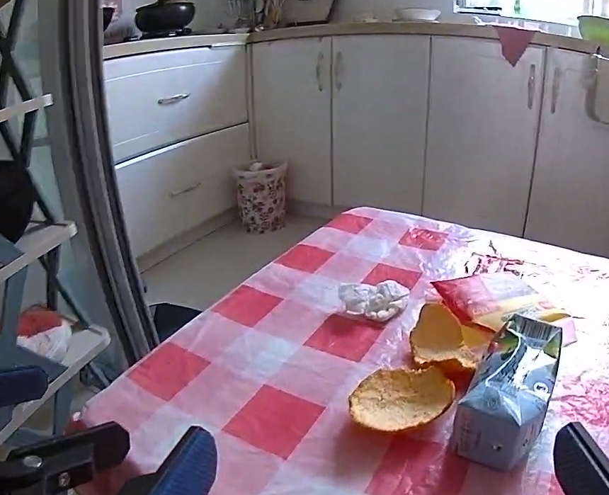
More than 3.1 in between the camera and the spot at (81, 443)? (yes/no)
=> Yes
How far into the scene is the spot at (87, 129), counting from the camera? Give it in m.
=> 0.567 m, roughly.
